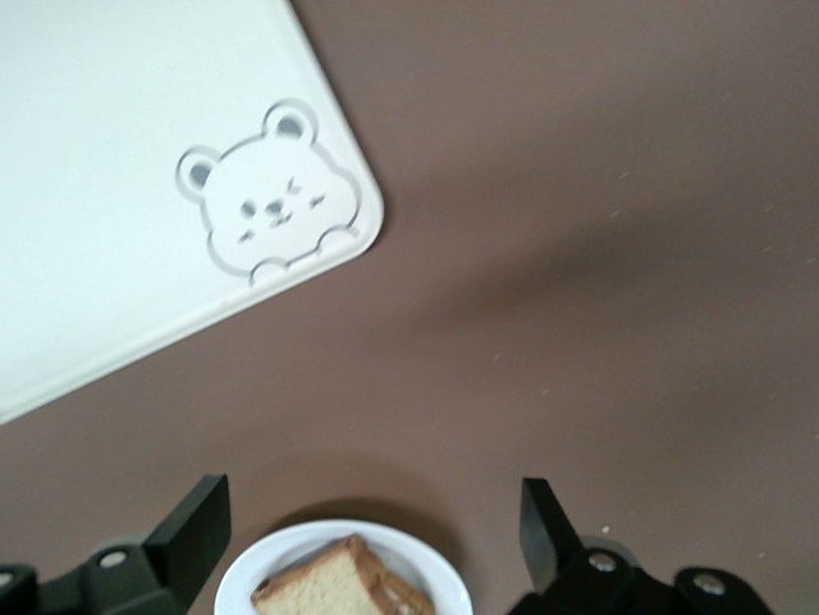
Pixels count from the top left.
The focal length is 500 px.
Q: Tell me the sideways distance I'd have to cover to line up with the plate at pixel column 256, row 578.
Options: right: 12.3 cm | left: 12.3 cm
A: left: 12.3 cm
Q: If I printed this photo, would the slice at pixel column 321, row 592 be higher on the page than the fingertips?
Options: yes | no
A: no
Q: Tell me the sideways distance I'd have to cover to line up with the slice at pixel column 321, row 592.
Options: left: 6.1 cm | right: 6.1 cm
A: left: 6.1 cm
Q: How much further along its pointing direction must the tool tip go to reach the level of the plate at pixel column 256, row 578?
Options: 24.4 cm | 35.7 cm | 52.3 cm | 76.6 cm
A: 24.4 cm
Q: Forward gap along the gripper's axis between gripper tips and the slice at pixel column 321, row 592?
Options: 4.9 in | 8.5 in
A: 8.5 in
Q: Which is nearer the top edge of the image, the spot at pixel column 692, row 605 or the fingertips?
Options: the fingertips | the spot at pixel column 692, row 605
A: the fingertips
